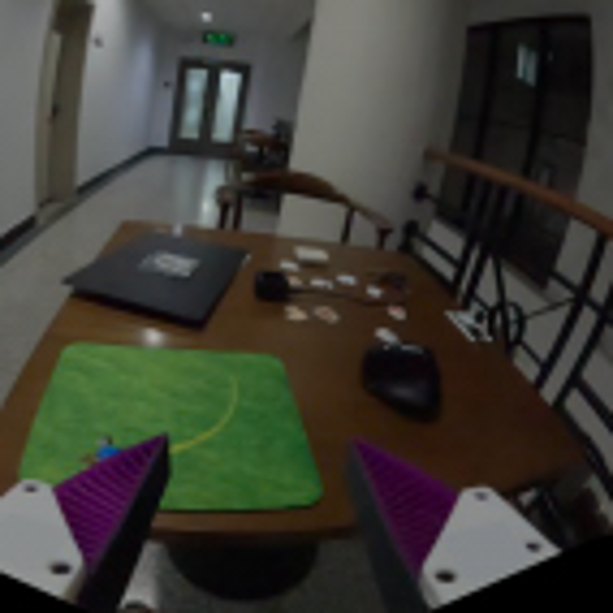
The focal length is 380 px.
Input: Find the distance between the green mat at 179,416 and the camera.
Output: 33.0 centimeters
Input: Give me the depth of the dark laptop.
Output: 56.0 centimeters
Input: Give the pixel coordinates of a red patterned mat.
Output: not in this picture
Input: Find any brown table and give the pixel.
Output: 338,334
